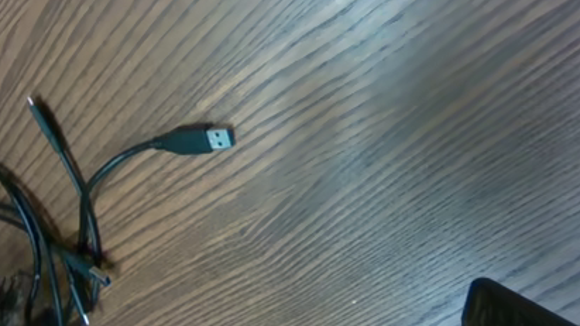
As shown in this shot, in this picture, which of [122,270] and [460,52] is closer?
[460,52]

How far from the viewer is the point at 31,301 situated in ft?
1.060

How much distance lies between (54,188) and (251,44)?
0.172m

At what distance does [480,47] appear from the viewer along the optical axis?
0.218 m

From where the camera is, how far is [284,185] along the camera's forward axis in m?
0.259

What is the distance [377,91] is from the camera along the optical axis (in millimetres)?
234

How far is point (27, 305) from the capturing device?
32.3 centimetres

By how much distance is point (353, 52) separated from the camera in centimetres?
23.1

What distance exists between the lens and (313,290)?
27.2 cm

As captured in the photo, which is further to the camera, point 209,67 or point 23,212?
point 23,212

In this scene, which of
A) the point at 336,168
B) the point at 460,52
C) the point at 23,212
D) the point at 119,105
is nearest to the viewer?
the point at 460,52

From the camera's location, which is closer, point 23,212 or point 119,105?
point 119,105

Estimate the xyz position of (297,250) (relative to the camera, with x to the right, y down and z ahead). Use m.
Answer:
(0.003, 0.050, 0.268)

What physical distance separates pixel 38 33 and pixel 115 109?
7.2 centimetres

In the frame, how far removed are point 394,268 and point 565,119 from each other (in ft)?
0.360

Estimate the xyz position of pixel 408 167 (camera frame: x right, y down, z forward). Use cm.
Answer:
(5.9, 0.2, 24.0)

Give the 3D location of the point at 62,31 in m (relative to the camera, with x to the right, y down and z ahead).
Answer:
(-0.142, -0.082, 0.268)

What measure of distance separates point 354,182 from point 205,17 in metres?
0.121

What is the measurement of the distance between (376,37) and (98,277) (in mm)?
230

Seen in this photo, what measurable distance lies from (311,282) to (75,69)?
0.635ft

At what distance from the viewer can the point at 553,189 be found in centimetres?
22.7

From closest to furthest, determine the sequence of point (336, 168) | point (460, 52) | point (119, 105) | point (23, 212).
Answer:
1. point (460, 52)
2. point (336, 168)
3. point (119, 105)
4. point (23, 212)

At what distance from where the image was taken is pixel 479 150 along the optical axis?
9.07 inches
